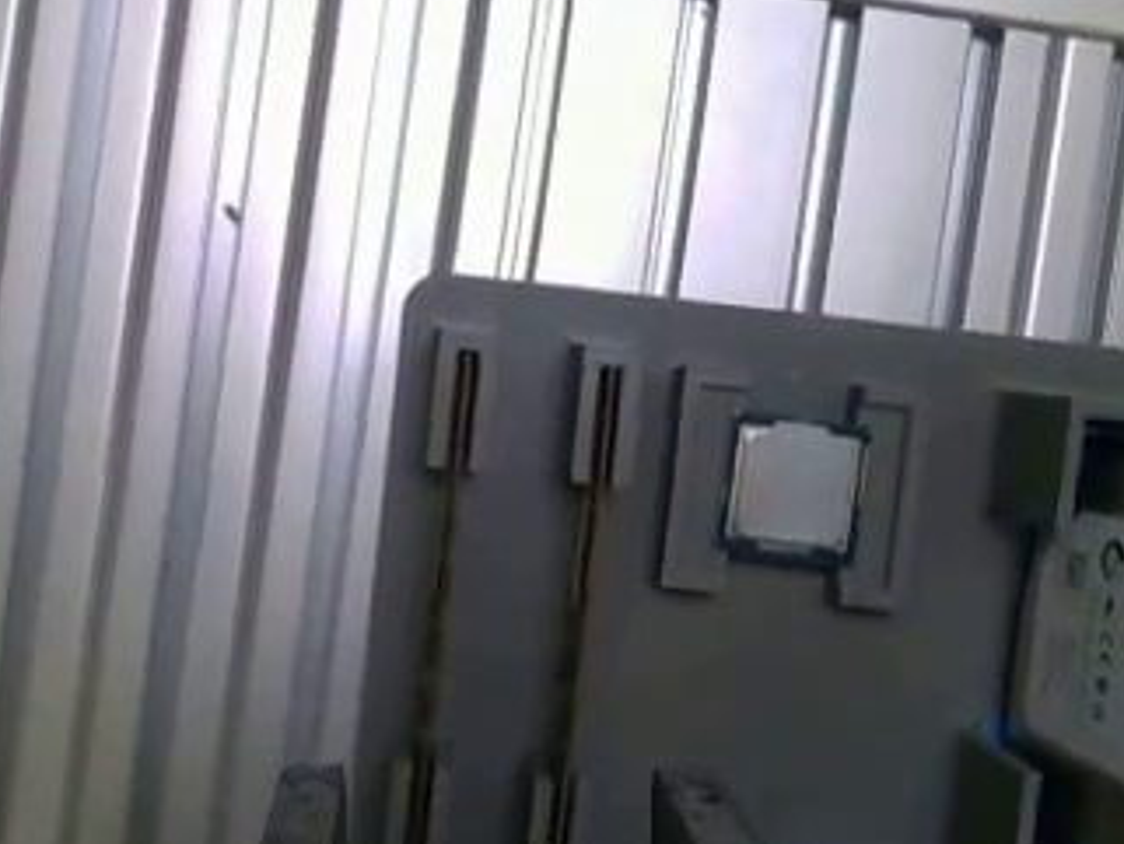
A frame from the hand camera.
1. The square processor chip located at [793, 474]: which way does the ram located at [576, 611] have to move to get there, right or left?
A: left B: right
B
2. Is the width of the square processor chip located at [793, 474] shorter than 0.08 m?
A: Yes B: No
A
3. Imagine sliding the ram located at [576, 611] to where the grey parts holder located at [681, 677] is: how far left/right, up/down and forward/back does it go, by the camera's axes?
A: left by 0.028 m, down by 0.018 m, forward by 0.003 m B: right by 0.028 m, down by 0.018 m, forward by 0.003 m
B
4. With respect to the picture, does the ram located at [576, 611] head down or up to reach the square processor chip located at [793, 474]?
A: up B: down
A
